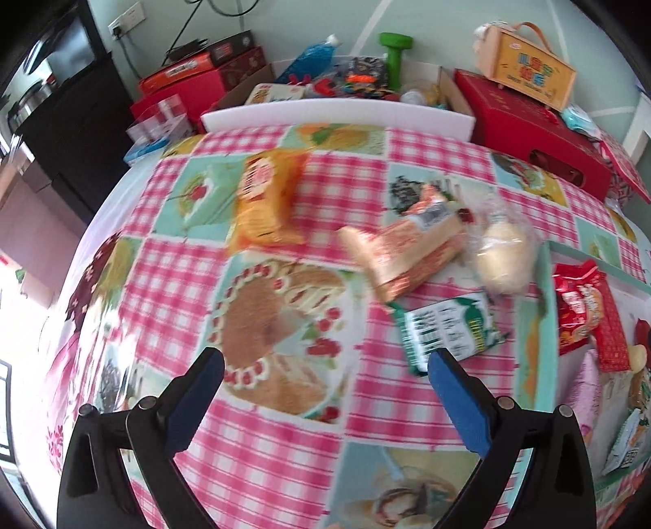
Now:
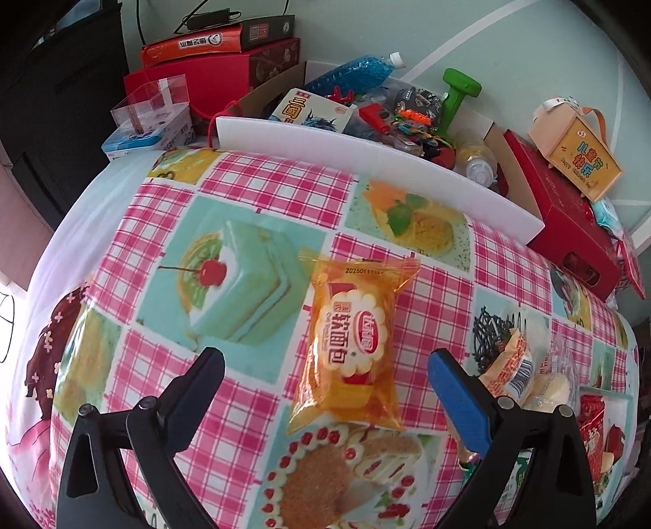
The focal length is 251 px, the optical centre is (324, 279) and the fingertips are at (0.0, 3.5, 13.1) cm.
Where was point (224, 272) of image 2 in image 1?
[206, 190]
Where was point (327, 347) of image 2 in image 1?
[243, 188]
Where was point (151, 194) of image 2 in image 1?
[163, 166]
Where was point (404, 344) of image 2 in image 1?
[316, 204]
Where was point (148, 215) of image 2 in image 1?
[161, 177]
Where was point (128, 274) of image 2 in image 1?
[148, 210]
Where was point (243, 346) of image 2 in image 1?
[213, 226]
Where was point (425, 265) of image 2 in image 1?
[339, 156]
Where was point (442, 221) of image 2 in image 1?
[358, 131]
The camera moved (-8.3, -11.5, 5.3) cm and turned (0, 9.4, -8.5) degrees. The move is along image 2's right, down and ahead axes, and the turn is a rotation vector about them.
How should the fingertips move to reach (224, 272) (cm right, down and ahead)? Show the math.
Same point in image 1: (206, 190)
Lens distortion: too large to triangulate
Depth ~ 16.5 cm
Right of the camera ~ -7.0 cm
Down from the camera ~ -0.5 cm
Offset = (right, down, depth) - fingertips = (-7.0, -0.5, 16.5) - (0.0, 3.5, 13.1) = (-7.0, -4.0, 3.4) cm
Between the fingers? no
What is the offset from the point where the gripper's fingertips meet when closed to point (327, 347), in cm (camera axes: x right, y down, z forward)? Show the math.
Same point in image 1: (243, 188)
Lens distortion: too large to triangulate
Depth ~ 11.6 cm
Right of the camera = (x - centre x) * depth / focal length = (327 - 324) * 11.6 / 251 = 0.1 cm
Down from the camera = (y - centre y) * depth / focal length = (347 - 279) * 11.6 / 251 = 3.1 cm
Offset = (right, down, depth) - fingertips = (0.1, 3.1, 11.6) - (0.0, 3.5, 13.1) = (0.1, -0.4, -1.5) cm
Between the fingers? yes
